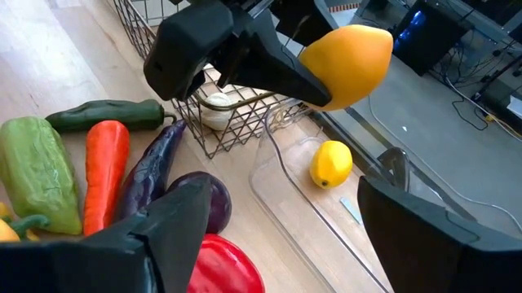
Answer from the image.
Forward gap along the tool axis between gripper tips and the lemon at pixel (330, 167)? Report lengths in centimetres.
About 20.7 cm.
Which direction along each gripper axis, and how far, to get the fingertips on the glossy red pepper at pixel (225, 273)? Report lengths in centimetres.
Move the gripper 3.9 cm to the left, 10.9 cm down and 6.2 cm forward.
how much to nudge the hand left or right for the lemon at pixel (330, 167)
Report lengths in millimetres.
It comes to 75 mm to the right.
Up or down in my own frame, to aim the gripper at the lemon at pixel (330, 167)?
In the end effector's frame, the vertical direction toward the lemon at pixel (330, 167) is down.
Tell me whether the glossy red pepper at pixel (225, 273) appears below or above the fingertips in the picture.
In the picture, the glossy red pepper at pixel (225, 273) is below the fingertips.
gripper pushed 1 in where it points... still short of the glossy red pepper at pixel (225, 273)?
yes
